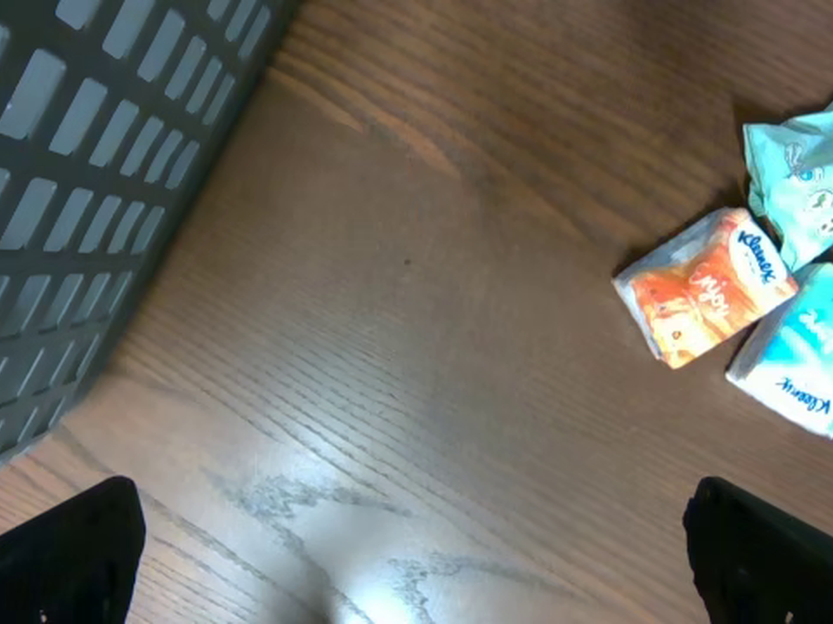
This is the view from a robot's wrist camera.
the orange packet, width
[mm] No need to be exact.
Something like 73 mm.
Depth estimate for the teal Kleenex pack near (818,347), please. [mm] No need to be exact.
272 mm from the camera.
